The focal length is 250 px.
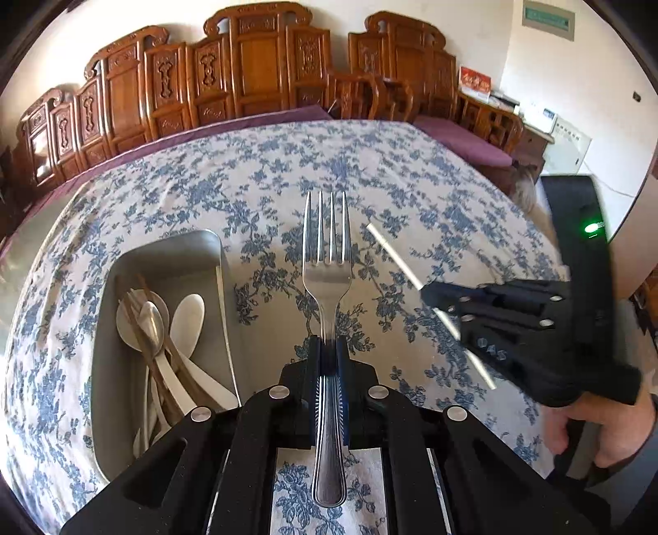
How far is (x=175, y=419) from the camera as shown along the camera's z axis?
148 millimetres

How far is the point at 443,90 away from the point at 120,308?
172.5 cm

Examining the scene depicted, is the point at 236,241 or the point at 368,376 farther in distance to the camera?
the point at 236,241

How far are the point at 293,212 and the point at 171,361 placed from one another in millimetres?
227

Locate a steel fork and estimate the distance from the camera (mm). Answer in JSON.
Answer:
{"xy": [325, 267], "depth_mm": 138}

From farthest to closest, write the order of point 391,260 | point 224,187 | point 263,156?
point 263,156, point 224,187, point 391,260

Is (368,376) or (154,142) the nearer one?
(368,376)

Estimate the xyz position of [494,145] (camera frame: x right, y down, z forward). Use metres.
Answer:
(0.883, -0.714, 0.991)

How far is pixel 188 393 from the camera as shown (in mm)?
151

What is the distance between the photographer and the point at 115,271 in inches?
6.96

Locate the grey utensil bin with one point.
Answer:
(103,371)

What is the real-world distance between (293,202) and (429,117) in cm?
127.4

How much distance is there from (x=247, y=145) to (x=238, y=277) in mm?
363

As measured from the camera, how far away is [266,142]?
0.471 meters

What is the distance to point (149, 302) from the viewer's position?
0.577 feet

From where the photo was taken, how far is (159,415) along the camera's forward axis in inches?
5.72

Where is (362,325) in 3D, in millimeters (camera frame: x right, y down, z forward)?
(30, 40, 218)

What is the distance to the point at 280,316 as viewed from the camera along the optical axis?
22.0 centimetres

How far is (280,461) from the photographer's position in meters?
0.144
